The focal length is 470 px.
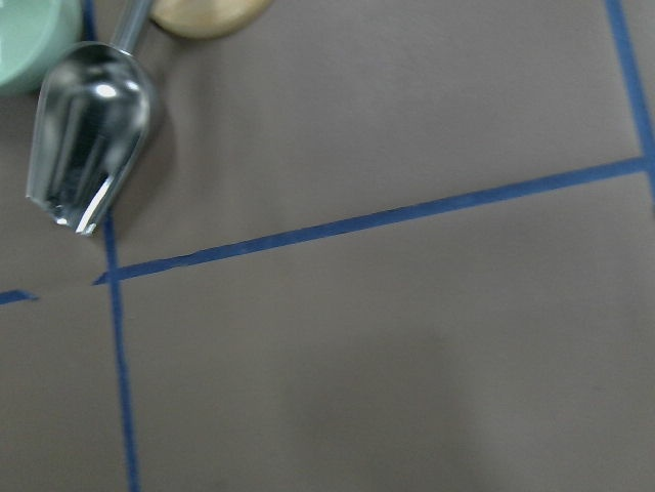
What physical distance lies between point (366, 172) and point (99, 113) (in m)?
0.207

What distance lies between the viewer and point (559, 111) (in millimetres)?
326

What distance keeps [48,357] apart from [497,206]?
0.374 metres

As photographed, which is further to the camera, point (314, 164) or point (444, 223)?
point (314, 164)

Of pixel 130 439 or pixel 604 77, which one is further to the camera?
pixel 130 439

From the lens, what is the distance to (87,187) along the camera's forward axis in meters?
0.374

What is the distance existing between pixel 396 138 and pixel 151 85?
0.196 meters

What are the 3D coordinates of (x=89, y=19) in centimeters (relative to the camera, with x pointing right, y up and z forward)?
(-20.6, 19.3, 40.6)

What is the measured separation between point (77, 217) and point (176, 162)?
0.302ft

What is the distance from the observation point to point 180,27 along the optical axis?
0.380m

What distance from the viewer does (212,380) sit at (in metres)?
0.360

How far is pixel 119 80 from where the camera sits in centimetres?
35.6

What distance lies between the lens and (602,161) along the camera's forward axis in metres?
0.318

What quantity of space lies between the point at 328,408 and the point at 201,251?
0.153 m

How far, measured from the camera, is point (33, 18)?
1.236 feet

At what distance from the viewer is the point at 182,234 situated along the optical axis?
0.375 meters

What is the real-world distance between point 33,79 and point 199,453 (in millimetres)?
321

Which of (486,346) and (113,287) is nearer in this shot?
(486,346)

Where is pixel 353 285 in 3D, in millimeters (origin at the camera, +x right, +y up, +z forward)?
(18, -30, 345)

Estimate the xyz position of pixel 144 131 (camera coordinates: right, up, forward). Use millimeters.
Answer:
(-142, 87, 366)

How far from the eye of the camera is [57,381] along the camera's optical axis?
386 mm
